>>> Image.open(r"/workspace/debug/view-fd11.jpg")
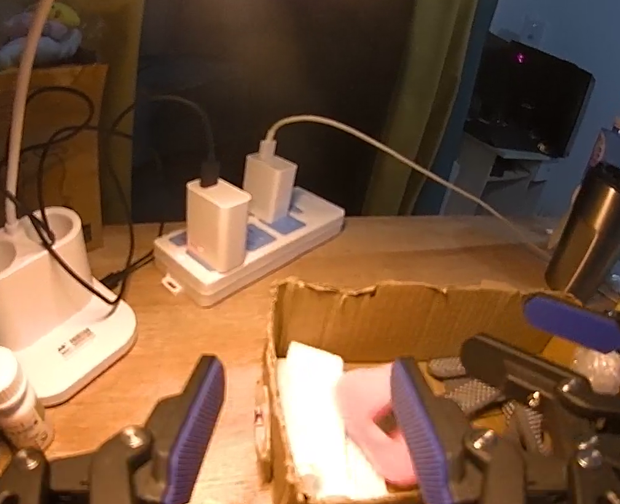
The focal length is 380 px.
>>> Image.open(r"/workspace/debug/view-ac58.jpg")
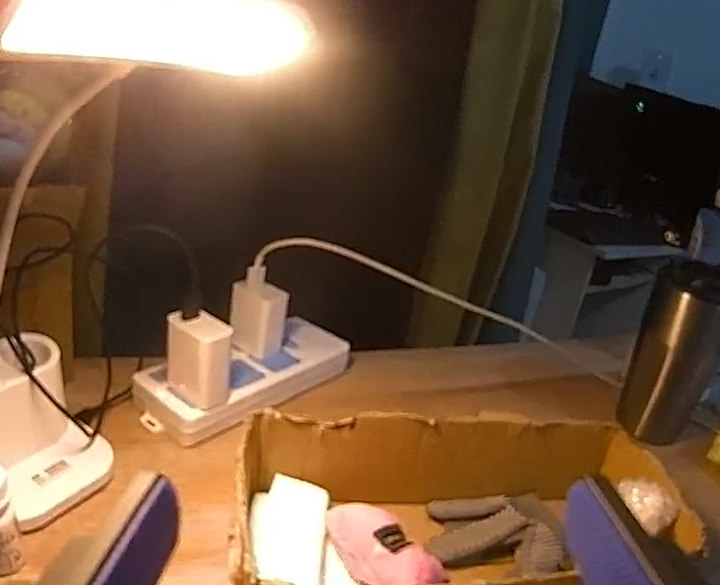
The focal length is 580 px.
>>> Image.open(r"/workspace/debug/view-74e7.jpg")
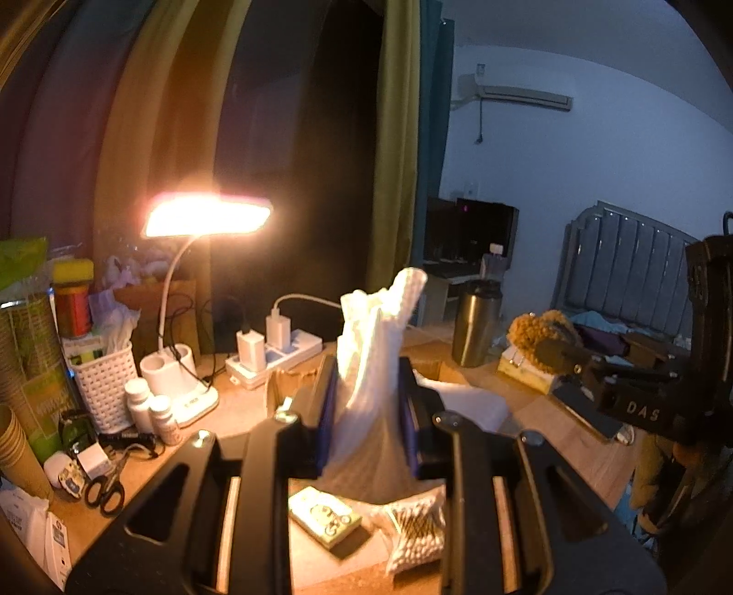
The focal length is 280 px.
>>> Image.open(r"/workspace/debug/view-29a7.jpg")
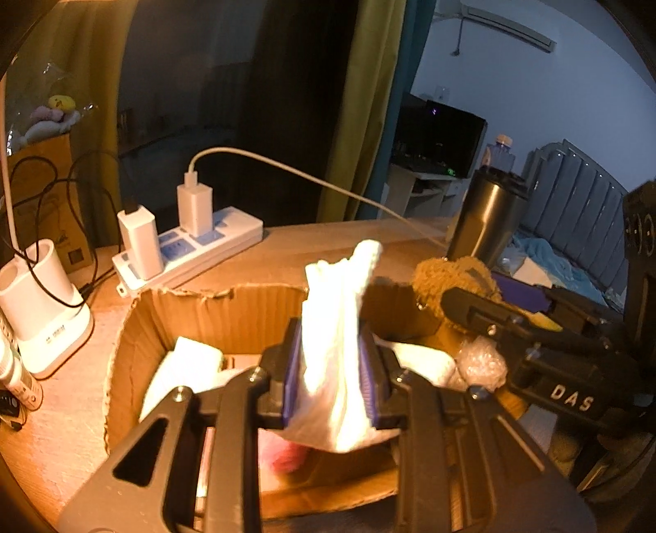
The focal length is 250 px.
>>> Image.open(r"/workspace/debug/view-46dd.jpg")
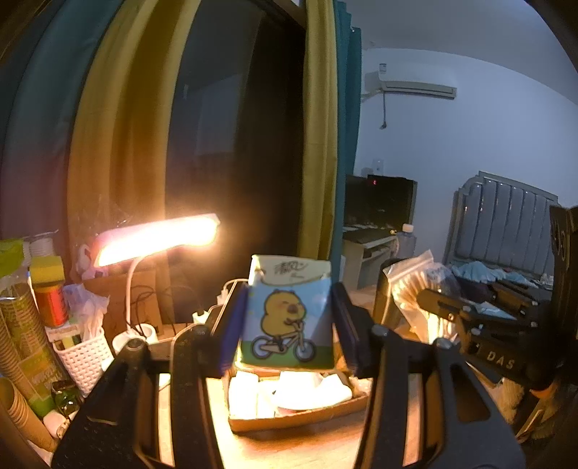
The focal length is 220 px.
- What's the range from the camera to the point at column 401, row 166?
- About 1870 millimeters.
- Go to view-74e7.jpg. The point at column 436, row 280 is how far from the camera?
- About 1322 millimeters.
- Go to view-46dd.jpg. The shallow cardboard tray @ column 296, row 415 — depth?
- About 205 millimeters.
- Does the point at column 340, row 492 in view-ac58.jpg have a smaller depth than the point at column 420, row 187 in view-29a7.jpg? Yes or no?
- Yes.
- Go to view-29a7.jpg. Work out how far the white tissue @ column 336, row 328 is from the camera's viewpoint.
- About 110 millimeters.
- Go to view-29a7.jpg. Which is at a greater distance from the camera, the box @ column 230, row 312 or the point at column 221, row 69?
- The point at column 221, row 69.
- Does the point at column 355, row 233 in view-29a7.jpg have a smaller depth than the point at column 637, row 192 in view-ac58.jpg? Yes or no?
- Yes.
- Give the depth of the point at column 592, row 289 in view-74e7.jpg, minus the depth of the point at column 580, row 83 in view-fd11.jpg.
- 352 millimeters.
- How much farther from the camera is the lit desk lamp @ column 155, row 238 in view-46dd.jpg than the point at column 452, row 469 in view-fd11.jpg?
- 108 millimeters.
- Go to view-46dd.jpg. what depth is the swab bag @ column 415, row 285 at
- About 157 millimeters.
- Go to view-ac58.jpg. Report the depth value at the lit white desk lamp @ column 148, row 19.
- About 172 millimeters.
